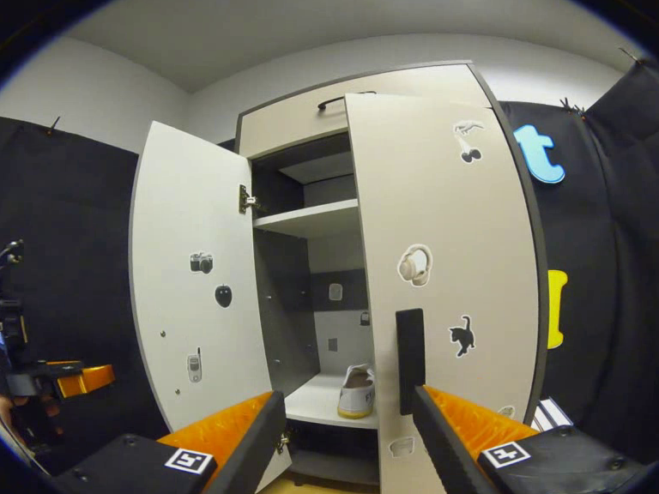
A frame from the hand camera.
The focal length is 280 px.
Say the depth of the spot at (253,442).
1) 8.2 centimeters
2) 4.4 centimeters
1)

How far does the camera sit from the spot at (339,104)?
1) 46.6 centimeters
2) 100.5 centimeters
1)

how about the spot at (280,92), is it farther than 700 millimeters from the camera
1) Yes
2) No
1)

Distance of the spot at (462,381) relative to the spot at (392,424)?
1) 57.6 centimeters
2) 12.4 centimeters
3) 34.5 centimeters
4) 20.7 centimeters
2)

